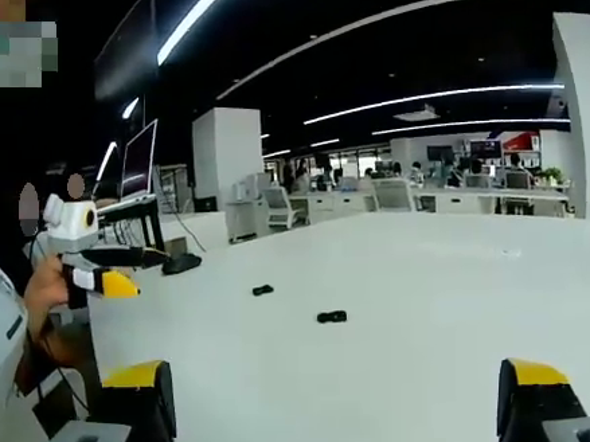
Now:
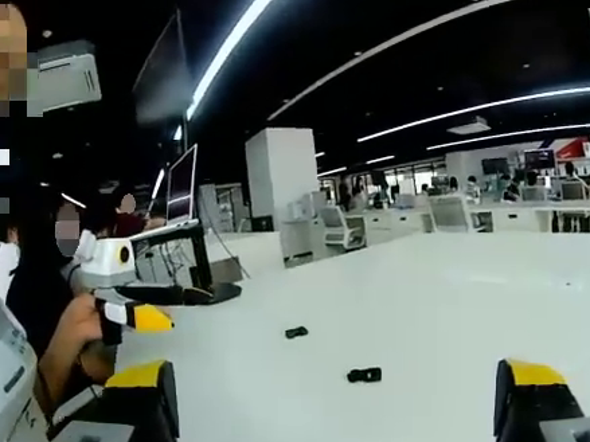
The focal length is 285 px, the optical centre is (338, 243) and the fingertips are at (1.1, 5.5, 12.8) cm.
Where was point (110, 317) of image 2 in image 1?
[78, 283]
